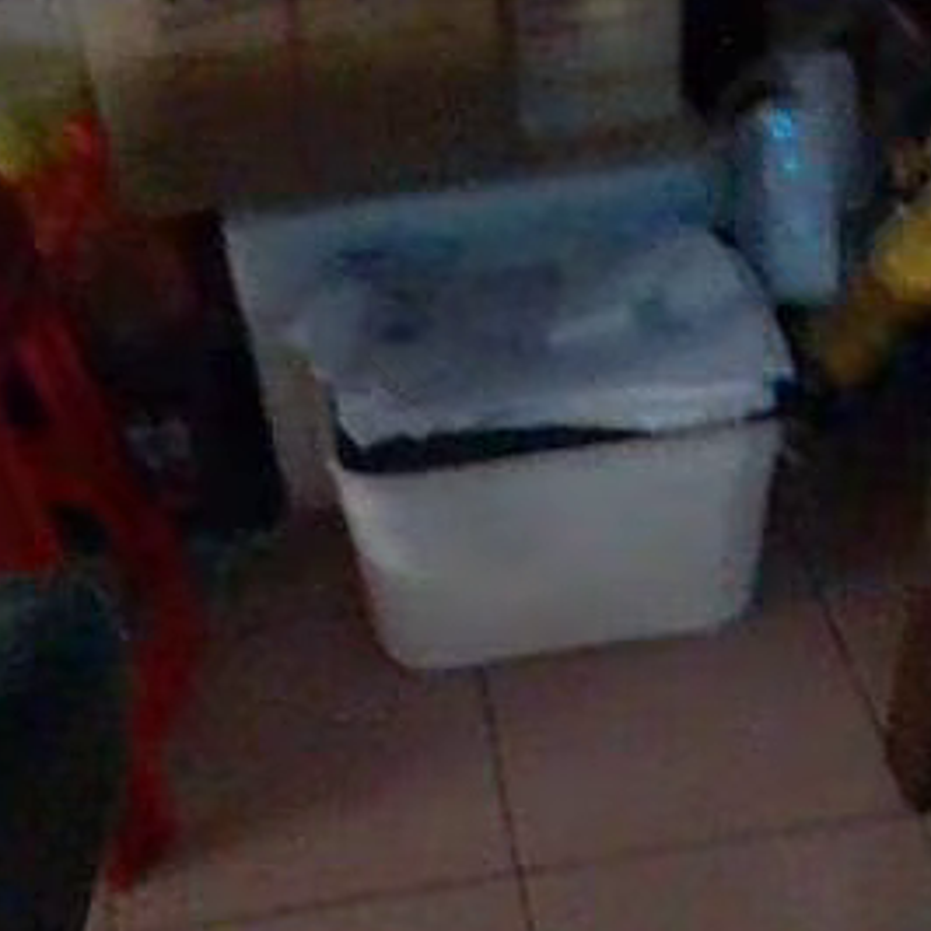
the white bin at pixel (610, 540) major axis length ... 29.7 cm
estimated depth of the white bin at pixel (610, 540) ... 104.3 cm
